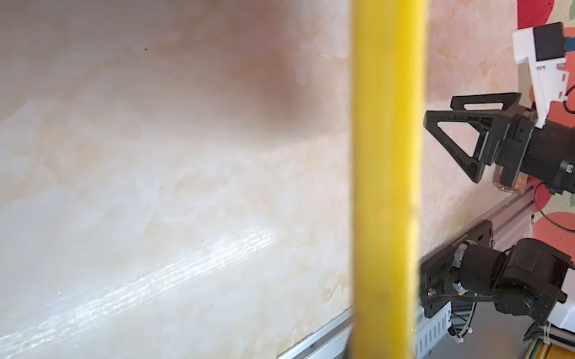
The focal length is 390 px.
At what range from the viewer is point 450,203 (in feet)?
1.789

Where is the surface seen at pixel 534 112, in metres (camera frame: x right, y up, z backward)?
(0.230, 0.057, -0.325)

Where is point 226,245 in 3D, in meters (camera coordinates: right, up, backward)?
(-0.044, -0.047, -0.345)

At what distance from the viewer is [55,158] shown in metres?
0.273

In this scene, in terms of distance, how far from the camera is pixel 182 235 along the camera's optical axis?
1.062 ft

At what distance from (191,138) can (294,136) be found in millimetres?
93

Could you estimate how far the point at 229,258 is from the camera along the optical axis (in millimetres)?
349

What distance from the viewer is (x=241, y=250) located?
1.161 feet

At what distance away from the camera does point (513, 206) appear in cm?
67.7

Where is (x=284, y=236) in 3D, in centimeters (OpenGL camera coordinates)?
(0.1, -4.6, -37.8)

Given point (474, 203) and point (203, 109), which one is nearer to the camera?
point (203, 109)

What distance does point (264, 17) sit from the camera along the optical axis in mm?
332

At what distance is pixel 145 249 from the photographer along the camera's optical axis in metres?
0.310

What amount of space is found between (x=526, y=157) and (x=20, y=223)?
370 millimetres

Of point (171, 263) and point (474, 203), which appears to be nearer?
point (171, 263)

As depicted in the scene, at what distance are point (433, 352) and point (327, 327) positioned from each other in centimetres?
22.5

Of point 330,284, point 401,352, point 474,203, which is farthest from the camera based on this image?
point 474,203

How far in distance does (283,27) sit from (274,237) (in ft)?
0.573

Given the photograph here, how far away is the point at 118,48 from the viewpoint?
27.9 centimetres

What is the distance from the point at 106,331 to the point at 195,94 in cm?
15.6

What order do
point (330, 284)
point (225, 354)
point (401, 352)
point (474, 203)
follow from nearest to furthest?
point (401, 352) → point (225, 354) → point (330, 284) → point (474, 203)

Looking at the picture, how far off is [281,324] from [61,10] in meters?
0.285

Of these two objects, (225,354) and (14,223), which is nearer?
(14,223)
